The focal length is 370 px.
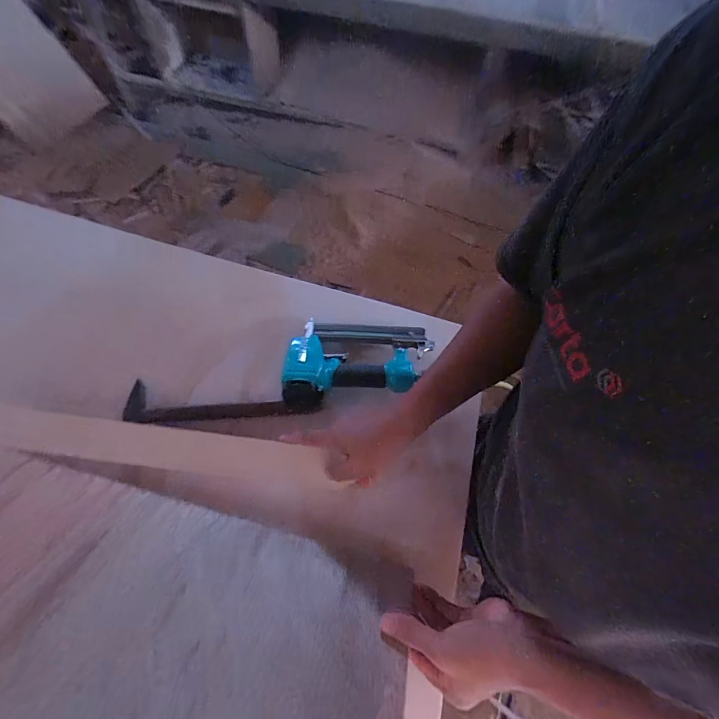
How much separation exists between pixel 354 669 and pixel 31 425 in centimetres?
50.1

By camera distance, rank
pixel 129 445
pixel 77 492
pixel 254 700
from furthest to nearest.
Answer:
pixel 129 445 > pixel 77 492 > pixel 254 700

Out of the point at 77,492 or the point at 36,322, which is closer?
the point at 77,492

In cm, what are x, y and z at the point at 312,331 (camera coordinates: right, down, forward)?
(-7.7, -4.5, 60.4)

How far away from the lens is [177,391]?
575 mm

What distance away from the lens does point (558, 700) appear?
0.307 metres

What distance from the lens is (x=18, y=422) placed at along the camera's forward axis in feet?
1.623

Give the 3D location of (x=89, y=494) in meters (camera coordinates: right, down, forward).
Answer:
(-0.323, 0.162, 0.446)

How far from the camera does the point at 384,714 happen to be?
0.316 metres

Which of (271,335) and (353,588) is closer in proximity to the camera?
(353,588)

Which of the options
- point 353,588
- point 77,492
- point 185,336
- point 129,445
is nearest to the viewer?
point 353,588

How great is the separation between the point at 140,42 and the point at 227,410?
417mm

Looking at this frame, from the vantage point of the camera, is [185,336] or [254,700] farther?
[185,336]

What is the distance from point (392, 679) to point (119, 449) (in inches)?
16.47

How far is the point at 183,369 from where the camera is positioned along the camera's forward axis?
58.2cm

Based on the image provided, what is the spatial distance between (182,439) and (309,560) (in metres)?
0.231

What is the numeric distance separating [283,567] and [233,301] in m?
0.402

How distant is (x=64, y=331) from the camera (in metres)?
0.523

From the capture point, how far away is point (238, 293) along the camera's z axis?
0.617 m

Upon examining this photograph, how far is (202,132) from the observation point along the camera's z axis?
0.398 metres

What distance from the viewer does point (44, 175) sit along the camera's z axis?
44.1cm

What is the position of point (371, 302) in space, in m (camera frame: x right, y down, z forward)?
(0.023, -0.103, 0.675)

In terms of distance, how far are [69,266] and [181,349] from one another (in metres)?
0.179
